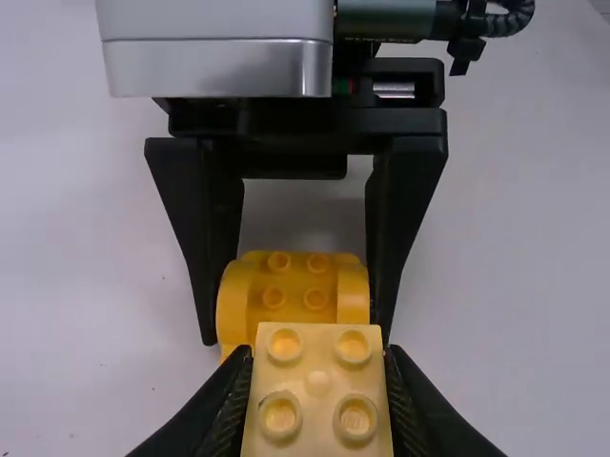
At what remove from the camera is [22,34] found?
31.7 centimetres

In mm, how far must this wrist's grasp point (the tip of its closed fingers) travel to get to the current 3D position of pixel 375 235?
59

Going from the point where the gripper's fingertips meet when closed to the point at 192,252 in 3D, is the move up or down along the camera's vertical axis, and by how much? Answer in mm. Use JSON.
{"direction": "up", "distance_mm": 27}

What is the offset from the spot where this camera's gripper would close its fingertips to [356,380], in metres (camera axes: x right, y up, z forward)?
(0.010, -0.002, -0.004)

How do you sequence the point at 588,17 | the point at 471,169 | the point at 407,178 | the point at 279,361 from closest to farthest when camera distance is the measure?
1. the point at 279,361
2. the point at 407,178
3. the point at 471,169
4. the point at 588,17

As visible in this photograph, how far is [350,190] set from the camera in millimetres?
201

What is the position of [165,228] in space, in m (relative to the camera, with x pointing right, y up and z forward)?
(-0.076, 0.002, 0.190)

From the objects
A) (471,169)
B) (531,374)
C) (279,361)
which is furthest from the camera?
(471,169)

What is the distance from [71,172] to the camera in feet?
0.711

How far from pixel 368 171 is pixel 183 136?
112 mm

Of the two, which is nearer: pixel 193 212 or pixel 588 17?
pixel 193 212

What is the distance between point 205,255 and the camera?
13.4 centimetres

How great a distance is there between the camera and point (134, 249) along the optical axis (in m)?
0.183

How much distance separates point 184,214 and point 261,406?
72 mm

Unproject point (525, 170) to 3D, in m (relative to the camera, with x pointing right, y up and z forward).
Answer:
(0.118, 0.034, 0.205)

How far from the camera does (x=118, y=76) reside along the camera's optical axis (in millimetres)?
69

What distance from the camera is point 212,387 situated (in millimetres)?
69

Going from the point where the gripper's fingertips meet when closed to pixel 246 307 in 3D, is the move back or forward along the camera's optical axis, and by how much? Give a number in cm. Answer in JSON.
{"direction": "forward", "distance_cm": 3.4}

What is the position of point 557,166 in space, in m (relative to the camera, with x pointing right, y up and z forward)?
(0.137, 0.037, 0.207)

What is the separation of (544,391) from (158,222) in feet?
0.616

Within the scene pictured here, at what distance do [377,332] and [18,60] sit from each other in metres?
0.357

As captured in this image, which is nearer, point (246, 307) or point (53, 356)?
point (246, 307)

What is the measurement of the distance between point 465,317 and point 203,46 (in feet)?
0.466

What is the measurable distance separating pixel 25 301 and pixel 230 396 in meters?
0.153

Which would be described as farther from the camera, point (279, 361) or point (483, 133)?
point (483, 133)

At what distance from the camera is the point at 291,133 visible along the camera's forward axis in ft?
0.406

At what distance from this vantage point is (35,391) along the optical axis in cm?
14.5
